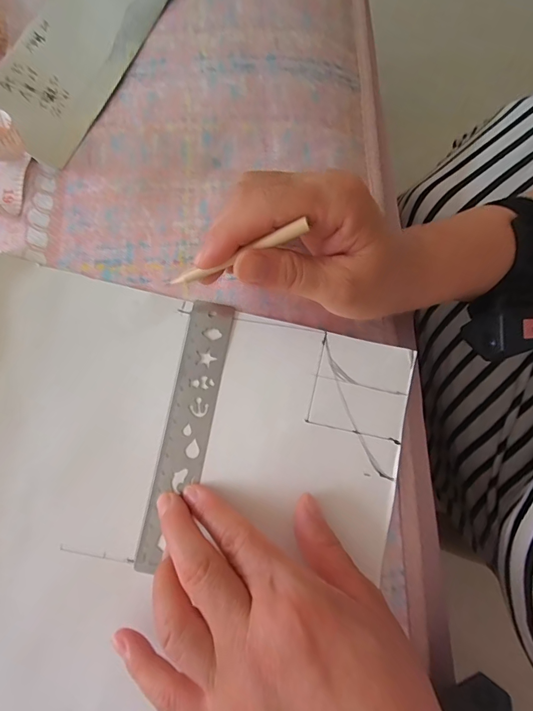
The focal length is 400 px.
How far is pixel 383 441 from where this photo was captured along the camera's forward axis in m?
0.24

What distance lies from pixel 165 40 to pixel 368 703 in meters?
0.41

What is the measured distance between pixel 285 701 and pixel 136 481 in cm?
12.9

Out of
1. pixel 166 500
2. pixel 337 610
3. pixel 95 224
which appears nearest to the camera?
pixel 337 610

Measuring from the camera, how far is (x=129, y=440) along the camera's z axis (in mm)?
239

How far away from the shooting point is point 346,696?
0.16 m

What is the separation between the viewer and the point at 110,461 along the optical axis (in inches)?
9.30

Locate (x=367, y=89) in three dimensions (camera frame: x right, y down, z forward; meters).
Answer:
(0.078, -0.205, 0.310)

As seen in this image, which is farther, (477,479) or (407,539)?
(477,479)

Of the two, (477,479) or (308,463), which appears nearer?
(308,463)

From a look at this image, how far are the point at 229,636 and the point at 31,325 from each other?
204 millimetres

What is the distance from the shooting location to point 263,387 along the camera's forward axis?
0.790 ft

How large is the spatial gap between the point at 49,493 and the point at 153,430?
6.7 cm

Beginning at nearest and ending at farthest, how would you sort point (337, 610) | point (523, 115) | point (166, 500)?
point (337, 610)
point (166, 500)
point (523, 115)

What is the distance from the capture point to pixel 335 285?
7.89 inches

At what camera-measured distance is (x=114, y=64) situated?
0.28 m

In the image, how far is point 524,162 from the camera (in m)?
0.35

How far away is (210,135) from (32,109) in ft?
0.39

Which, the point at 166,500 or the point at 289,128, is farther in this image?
the point at 289,128

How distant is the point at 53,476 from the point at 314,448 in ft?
0.50

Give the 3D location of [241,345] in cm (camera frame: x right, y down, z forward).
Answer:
(-1.6, -0.6, 24.7)

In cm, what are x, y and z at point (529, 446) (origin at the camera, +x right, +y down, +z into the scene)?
(22.6, 7.8, 34.5)

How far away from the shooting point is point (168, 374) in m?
0.25
